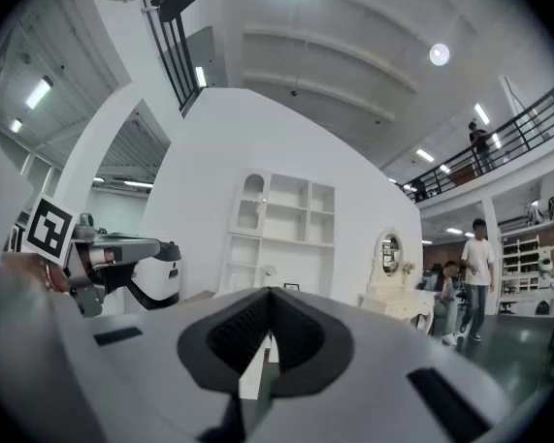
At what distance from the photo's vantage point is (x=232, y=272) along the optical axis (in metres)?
1.199

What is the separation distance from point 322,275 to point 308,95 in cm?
521.1

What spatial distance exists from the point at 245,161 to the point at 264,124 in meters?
0.682

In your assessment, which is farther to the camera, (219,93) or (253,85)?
(253,85)

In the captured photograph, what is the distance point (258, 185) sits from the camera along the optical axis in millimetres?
1341

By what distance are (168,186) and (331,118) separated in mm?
5253

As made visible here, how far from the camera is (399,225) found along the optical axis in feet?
5.980

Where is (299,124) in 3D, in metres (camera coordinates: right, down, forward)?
(0.335, -1.420, 1.879)

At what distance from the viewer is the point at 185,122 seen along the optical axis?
1.597 m

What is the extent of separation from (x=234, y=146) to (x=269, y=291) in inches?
73.50

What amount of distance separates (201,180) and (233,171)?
1.240ft

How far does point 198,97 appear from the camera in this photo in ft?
5.694

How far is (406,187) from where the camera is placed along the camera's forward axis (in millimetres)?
5242

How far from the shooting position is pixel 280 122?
1.825 m

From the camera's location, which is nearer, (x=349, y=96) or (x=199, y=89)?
(x=199, y=89)

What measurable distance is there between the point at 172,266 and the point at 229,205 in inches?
31.21

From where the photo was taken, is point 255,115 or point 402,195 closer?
point 255,115

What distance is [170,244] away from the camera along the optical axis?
3.290 ft

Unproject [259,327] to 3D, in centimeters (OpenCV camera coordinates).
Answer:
(-1.2, 7.8, 9.5)

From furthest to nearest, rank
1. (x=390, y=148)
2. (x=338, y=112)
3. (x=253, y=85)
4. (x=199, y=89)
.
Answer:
(x=390, y=148) → (x=338, y=112) → (x=253, y=85) → (x=199, y=89)

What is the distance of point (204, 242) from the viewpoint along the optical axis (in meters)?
1.358

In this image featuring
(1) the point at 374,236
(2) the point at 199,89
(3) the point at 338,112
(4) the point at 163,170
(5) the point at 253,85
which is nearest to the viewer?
(4) the point at 163,170

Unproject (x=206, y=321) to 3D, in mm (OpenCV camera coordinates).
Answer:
(-35, 51, 61)
